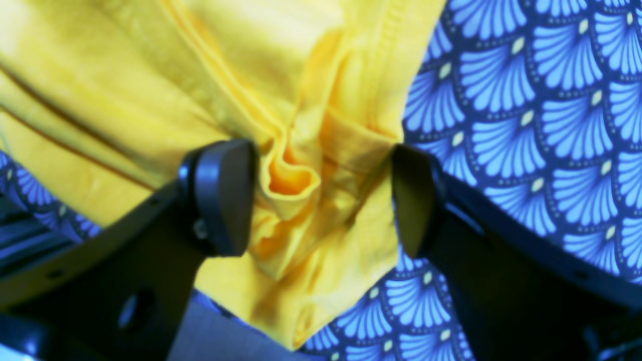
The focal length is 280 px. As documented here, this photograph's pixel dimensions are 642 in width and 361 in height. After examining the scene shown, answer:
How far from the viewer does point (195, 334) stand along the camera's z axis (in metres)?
0.15

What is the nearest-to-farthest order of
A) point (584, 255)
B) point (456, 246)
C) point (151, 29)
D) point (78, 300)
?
1. point (78, 300)
2. point (456, 246)
3. point (151, 29)
4. point (584, 255)

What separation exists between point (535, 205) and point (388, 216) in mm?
68

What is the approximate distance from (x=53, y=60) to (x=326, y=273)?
0.415 feet

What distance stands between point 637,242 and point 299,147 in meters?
0.15

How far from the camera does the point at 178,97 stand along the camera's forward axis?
10.1 cm

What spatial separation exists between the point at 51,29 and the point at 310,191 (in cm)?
10.8

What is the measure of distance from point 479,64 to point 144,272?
0.13 m

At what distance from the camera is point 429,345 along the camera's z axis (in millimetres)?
131

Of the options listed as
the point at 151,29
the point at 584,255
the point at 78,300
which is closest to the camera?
the point at 78,300

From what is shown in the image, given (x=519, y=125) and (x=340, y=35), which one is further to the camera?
(x=519, y=125)

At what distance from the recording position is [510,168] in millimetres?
115

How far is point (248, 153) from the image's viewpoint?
92mm

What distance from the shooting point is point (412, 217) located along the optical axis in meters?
0.09

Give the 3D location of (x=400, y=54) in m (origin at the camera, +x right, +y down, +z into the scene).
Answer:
(0.026, -0.041, 0.090)

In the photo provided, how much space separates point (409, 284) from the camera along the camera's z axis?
0.13 meters

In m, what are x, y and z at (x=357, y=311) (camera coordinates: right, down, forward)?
(0.017, 0.063, 0.133)

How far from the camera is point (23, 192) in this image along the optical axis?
140 mm

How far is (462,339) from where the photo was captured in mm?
130

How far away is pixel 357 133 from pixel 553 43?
8.6cm

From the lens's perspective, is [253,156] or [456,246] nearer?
[456,246]

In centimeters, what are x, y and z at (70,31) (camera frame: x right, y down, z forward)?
(-8.9, -5.3, 9.6)

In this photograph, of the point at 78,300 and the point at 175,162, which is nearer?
the point at 78,300
